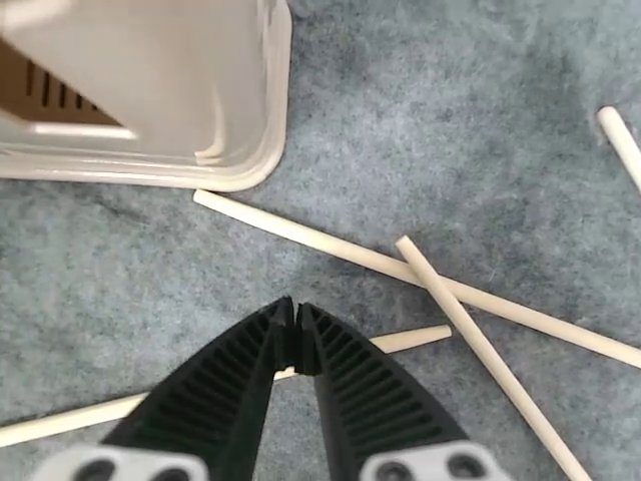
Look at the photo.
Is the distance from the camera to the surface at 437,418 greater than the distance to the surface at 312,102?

No.

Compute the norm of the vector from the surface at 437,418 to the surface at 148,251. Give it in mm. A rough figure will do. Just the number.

99

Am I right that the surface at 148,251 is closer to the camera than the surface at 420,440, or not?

No.

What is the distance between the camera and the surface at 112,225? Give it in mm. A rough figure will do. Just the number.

143

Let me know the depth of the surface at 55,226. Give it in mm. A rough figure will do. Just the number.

142

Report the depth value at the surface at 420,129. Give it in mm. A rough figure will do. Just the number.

150

